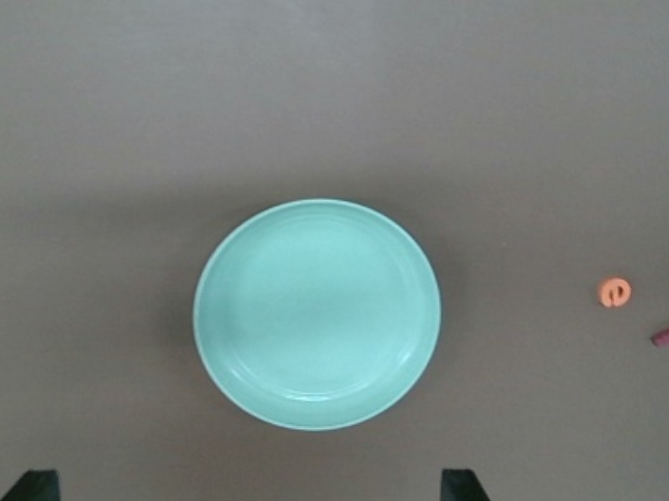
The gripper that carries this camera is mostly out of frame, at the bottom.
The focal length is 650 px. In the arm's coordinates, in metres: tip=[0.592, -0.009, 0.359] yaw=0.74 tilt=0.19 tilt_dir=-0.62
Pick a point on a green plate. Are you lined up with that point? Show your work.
Green plate: pixel (315, 320)
Spot straight below the gripper: (260, 196)
Gap right in the image ≈ 0.041 m
Gap up in the image ≈ -0.105 m
Image right, in the arm's axes = (cos(yaw), sin(yaw)) = (cos(0.74), sin(0.74)) = (0.738, 0.674)
Image up, in the arm's axes = (-sin(yaw), cos(yaw)) = (-0.674, 0.738)
Move = gap right * image right + gap up * image up = 0.041 * (0.738, 0.674) + (-0.105) * (-0.674, 0.738) = (0.101, -0.050) m
Target = tip + move = (0.592, -0.009) + (0.101, -0.050) = (0.693, -0.059) m
Length of the move = sqrt(0.101^2 + (-0.050)^2) = 0.113 m
Lined up (within 0.02 m)? 0.113 >= 0.02, so no
